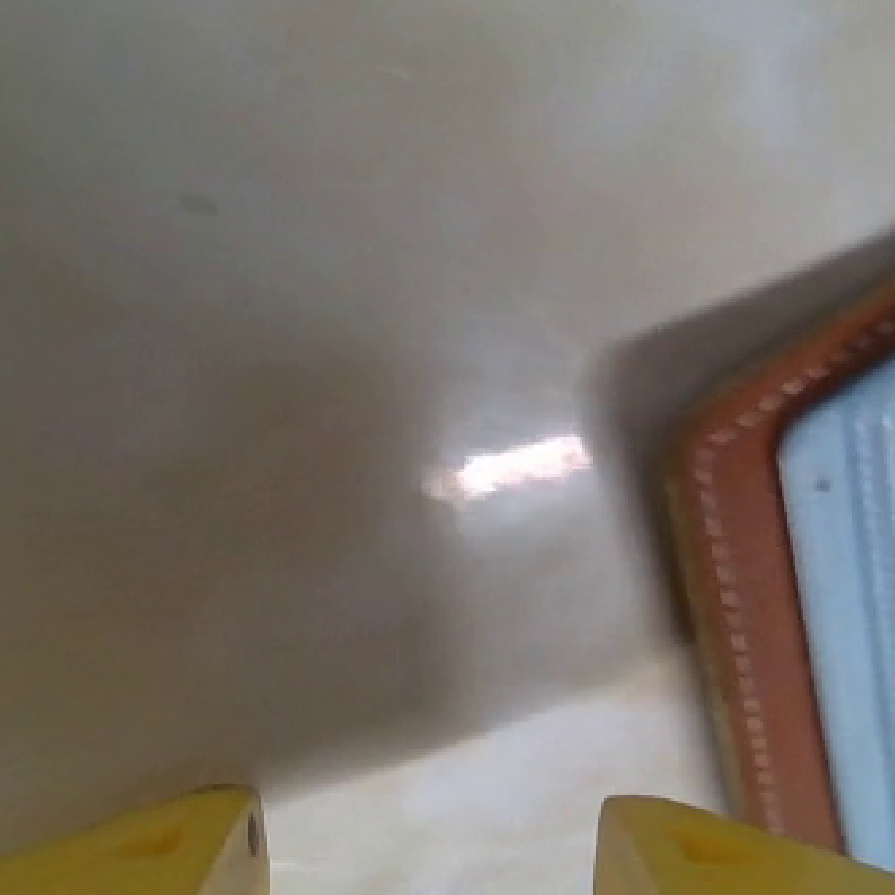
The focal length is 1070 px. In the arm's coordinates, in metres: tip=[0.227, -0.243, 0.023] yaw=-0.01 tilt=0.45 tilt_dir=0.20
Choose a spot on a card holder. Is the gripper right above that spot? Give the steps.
Card holder: pixel (745, 583)
Going straight down, the gripper lands at: (388, 778)
Offset right in the image ≈ 0.033 m
Offset up in the image ≈ 0.018 m
Image right, in the arm's axes = (cos(yaw), sin(yaw)) = (cos(-0.01), sin(-0.01)) = (1.000, -0.010)
Image up, in the arm's axes = (-sin(yaw), cos(yaw)) = (0.010, 1.000)
Move = offset right × image right + offset up × image up = 0.033 × (1.000, -0.010) + 0.018 × (0.010, 1.000) = (0.033, 0.018) m
New position = tip + move = (0.227, -0.243) + (0.033, 0.018) = (0.260, -0.225) m
Distance to move = √(0.033² + 0.018²) = 0.038 m
Lined up (within 0.02 m)? 0.038 ≥ 0.02, so no
